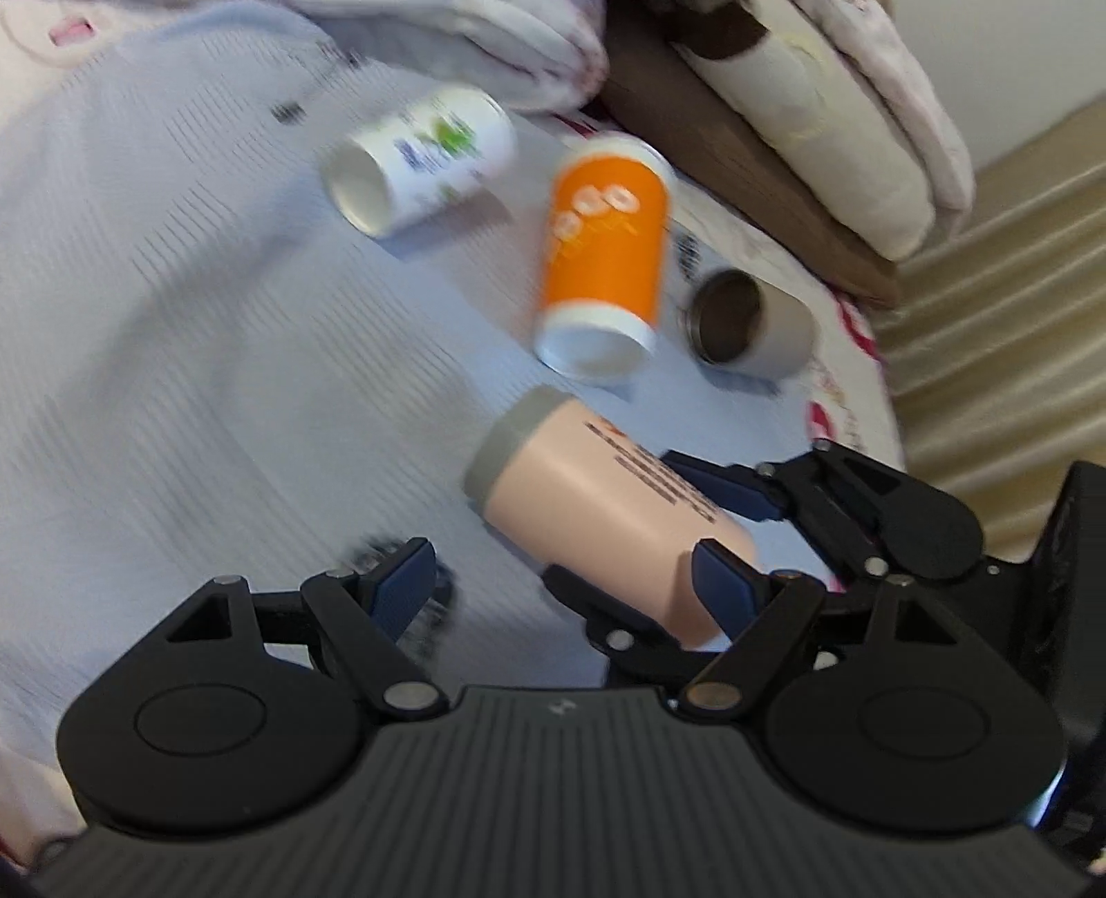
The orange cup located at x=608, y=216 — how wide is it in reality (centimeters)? 6.4
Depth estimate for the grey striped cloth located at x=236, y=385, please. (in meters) 0.178
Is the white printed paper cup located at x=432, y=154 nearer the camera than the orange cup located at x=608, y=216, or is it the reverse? white printed paper cup
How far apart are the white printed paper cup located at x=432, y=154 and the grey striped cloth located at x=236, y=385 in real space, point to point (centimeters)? 13.9
